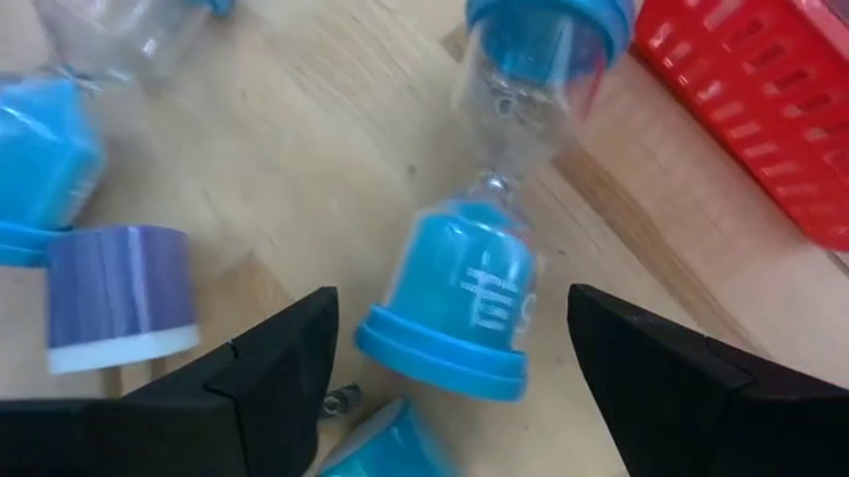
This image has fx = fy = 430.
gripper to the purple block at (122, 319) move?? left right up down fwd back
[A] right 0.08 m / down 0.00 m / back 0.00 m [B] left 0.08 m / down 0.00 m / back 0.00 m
B
